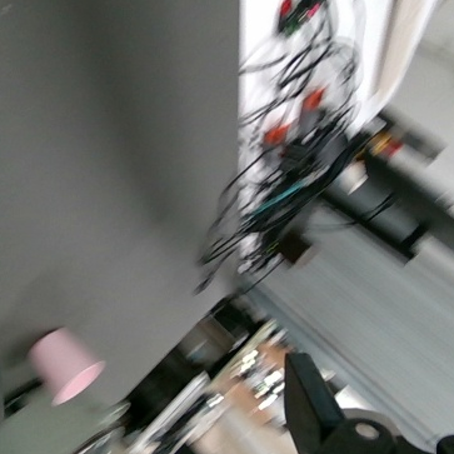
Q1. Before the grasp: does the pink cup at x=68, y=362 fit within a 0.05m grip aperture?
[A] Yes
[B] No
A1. [B]

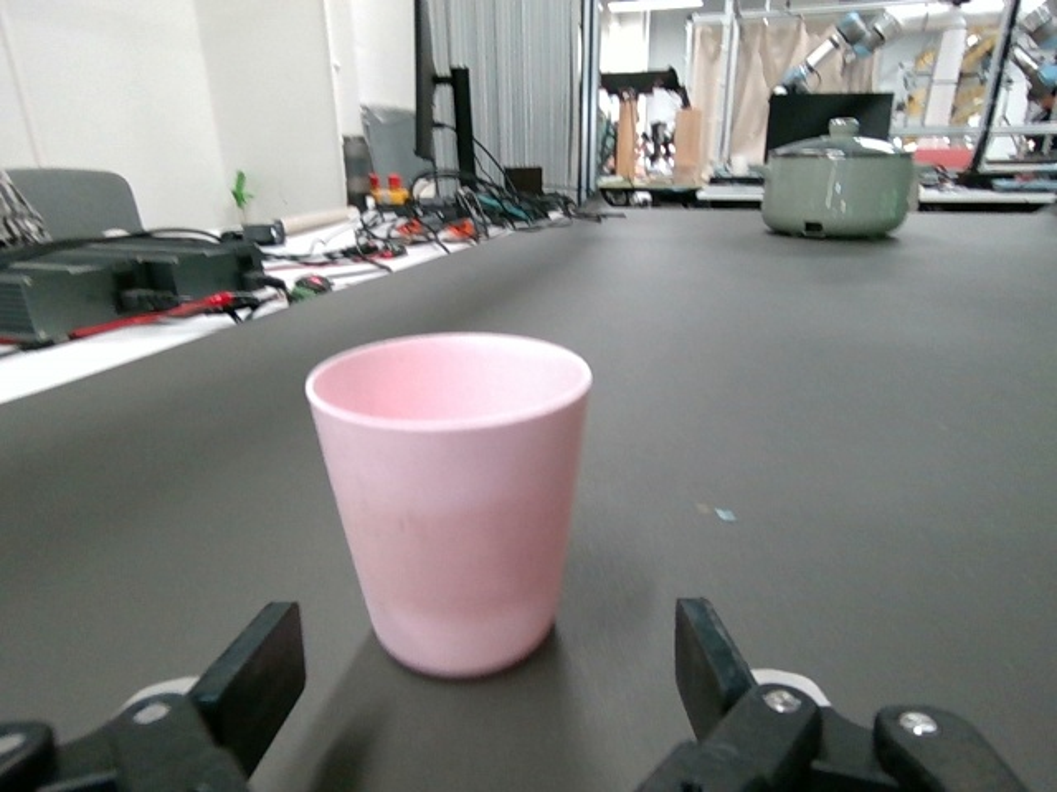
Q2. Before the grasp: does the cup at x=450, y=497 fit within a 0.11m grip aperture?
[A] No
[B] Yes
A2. [B]

